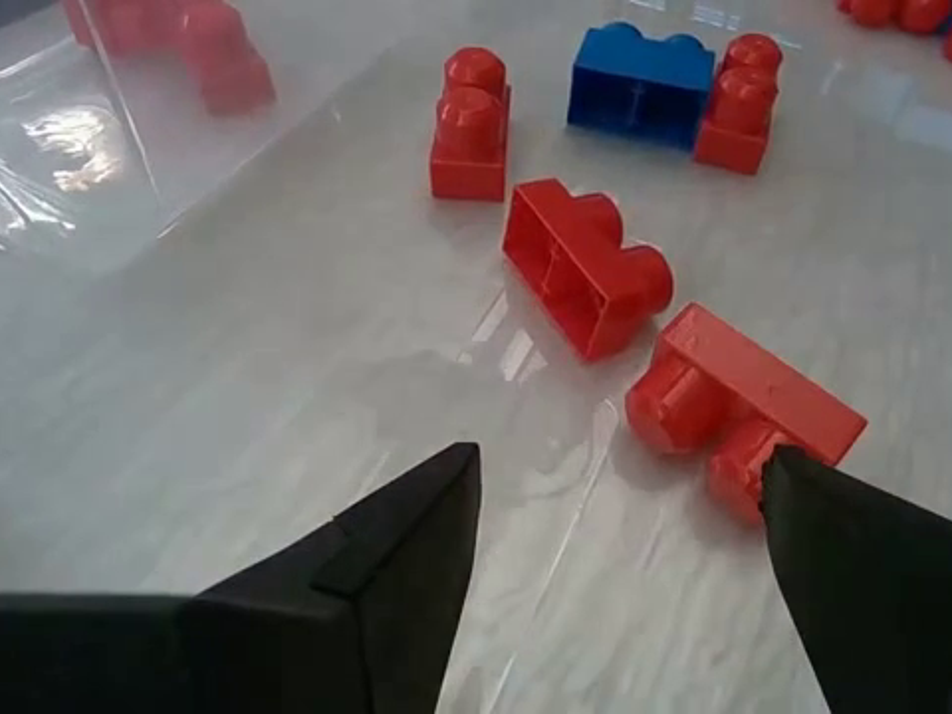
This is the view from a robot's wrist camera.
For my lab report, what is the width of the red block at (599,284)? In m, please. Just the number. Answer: 0.040
